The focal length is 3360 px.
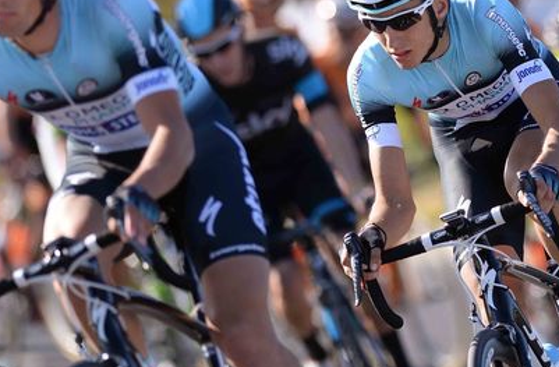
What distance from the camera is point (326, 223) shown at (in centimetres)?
1776

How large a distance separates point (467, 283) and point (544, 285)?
1.54ft

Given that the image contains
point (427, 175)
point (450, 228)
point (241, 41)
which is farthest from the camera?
point (427, 175)

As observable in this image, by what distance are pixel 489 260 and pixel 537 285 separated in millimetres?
839

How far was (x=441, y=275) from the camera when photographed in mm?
24092

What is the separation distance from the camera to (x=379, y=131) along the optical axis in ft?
40.1

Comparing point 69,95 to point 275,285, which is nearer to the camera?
point 69,95

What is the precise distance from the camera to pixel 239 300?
450 inches

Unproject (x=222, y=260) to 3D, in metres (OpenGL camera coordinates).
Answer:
(-0.20, -0.26, -11.52)

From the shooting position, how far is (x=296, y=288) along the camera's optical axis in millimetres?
17923

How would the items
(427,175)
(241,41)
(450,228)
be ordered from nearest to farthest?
(450,228)
(241,41)
(427,175)

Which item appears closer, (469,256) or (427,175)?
(469,256)

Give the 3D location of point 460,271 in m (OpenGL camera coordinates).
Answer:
(0.64, -0.31, -11.92)

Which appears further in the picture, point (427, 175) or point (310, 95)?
point (427, 175)

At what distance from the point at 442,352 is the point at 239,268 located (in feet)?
40.3

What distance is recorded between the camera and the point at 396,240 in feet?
39.0

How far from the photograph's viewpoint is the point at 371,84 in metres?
12.2

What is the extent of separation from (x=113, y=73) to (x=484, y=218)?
1.47 metres

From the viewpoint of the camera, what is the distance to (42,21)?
11.4 metres

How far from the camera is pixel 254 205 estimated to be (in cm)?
1190

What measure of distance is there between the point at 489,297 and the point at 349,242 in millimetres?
716

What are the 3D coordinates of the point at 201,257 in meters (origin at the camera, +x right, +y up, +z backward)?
(-0.27, -0.26, -11.65)

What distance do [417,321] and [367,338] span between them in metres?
6.37
